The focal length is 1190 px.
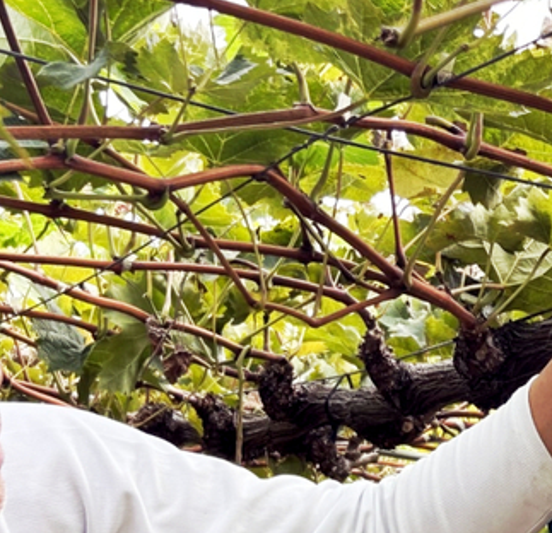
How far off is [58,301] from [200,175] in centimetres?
89

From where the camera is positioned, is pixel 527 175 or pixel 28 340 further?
pixel 28 340

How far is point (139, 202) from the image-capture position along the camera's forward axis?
117 centimetres

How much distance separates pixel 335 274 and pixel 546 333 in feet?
1.78

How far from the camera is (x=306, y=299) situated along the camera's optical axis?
1796 millimetres

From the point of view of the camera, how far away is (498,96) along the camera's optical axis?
2.62 feet

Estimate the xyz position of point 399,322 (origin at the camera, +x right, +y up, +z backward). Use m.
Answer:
(0.16, -0.07, -1.58)

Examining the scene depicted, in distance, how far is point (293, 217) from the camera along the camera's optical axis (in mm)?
1611

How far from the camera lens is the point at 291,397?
1.80m

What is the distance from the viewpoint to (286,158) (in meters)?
1.10

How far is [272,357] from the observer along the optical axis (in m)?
1.75

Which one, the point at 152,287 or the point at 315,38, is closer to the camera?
the point at 315,38

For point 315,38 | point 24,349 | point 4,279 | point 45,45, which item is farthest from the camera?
point 24,349

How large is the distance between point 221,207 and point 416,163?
42cm

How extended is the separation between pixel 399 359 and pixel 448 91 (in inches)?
29.5

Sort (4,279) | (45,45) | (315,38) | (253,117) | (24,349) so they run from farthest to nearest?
(24,349)
(4,279)
(45,45)
(253,117)
(315,38)

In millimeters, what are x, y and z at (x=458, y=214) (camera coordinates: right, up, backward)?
(200, 57, -1293)

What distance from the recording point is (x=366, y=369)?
1498 mm

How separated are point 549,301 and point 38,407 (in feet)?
1.82

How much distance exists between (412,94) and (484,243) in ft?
1.74

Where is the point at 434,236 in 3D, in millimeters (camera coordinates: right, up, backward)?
(181, 34, -1342)

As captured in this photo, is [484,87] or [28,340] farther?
[28,340]

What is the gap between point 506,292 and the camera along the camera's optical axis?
4.27 ft
